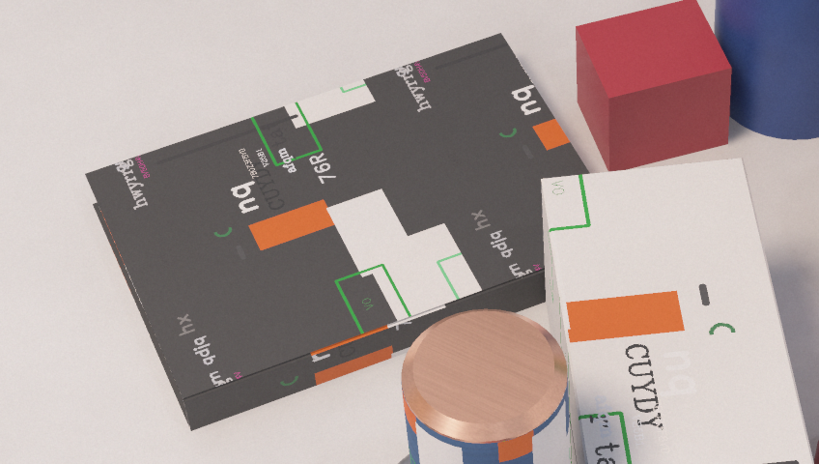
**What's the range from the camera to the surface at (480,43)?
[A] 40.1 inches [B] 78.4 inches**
A

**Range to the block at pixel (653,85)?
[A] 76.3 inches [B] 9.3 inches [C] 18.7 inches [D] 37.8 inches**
D

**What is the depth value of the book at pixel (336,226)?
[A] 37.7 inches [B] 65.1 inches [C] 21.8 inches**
A

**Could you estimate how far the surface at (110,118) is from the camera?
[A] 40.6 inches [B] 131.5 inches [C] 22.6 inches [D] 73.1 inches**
A

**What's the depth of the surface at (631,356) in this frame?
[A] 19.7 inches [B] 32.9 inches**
B

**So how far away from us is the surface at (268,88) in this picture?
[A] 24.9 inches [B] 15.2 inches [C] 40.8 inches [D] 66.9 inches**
C

